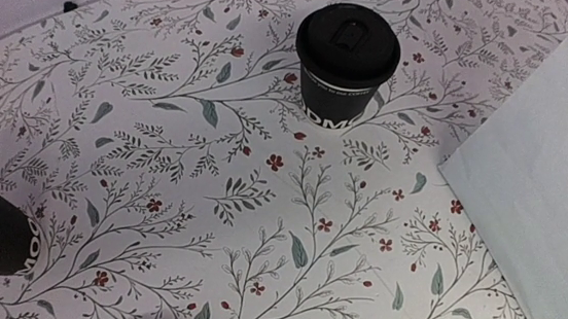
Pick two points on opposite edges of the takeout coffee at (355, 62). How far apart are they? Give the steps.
Real size ~ 8.2 cm
Endpoints: (301, 69), (399, 58)
Apparent size = sqrt((399 - 301)**2 + (69 - 58)**2) = 99 px
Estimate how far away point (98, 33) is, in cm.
37.8
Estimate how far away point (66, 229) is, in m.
0.285
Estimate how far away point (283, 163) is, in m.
0.349
